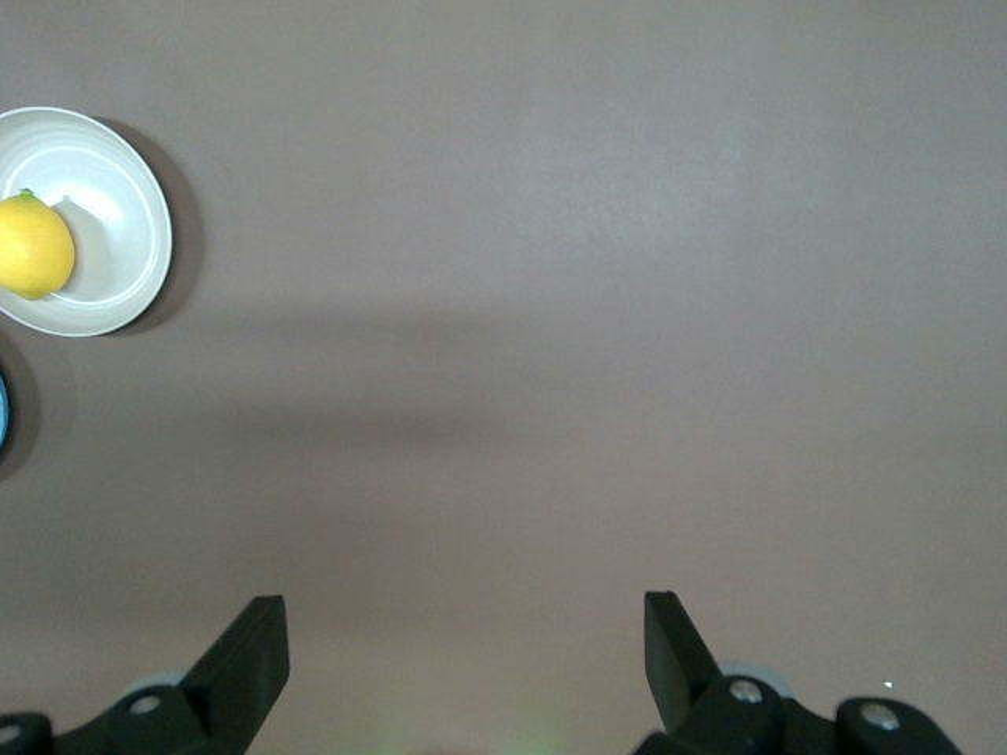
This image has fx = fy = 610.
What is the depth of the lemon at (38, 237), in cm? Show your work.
True size: about 8.4 cm
Opposite edges: (38, 198), (38, 298)
Size in the image = 298 - 198 = 100 px
Depth = focal length * true size / size in the image = 610 * 8.4 / 100 = 51.2 cm
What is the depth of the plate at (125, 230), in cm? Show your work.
True size: about 19.0 cm
Opposite edges: (86, 117), (86, 334)
Size in the image = 334 - 117 = 217 px
Depth = focal length * true size / size in the image = 610 * 19.0 / 217 = 53.4 cm
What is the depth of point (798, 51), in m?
0.515
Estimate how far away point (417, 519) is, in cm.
60.7
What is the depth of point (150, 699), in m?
0.104
